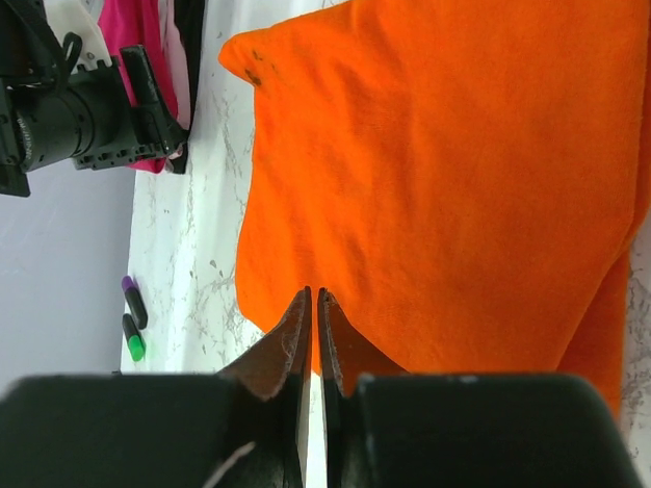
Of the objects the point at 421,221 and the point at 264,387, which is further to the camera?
the point at 421,221

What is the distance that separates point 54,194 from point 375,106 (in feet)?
2.104

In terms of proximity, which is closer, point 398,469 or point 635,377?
point 398,469

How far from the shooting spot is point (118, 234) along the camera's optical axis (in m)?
0.714

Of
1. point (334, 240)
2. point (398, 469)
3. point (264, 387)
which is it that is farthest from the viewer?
point (334, 240)

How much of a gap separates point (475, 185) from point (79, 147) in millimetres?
311

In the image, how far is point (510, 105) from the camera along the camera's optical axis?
14.4cm

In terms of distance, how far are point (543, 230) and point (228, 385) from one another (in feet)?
0.439

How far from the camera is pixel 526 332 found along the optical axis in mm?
136

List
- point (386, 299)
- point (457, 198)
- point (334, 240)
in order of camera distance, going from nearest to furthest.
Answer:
point (457, 198)
point (386, 299)
point (334, 240)

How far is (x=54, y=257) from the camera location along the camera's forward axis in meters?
0.664

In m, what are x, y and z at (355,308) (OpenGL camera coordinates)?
(0.014, -0.030, -0.193)

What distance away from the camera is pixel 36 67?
270mm

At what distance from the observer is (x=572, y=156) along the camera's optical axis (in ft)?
0.429

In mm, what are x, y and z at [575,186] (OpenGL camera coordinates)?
(81, 18, -131)

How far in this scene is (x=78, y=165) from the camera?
394mm

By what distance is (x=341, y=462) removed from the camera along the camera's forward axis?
57 millimetres

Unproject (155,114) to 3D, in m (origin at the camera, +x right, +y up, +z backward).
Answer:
(-0.161, 0.122, -0.380)

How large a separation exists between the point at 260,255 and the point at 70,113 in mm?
195

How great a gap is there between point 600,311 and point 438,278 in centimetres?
5.6

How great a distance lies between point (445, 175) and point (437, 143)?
0.57 inches

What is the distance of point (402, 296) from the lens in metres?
0.176

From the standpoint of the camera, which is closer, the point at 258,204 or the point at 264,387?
the point at 264,387
